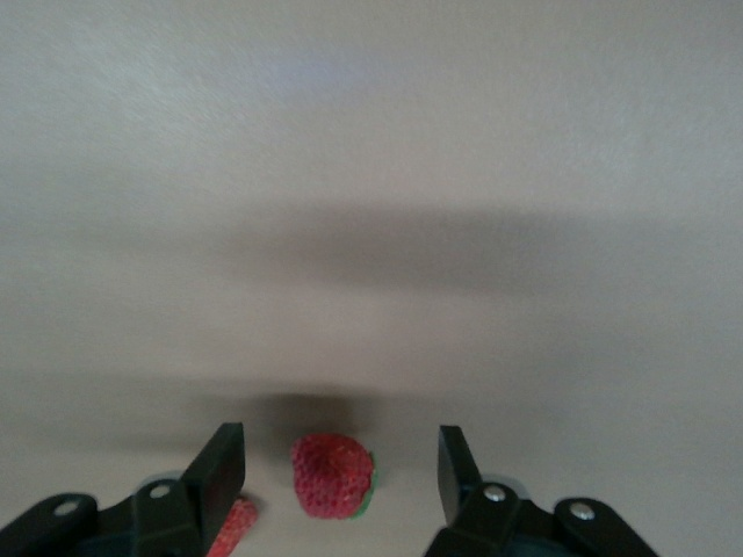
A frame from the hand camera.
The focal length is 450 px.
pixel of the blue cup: Not in the image
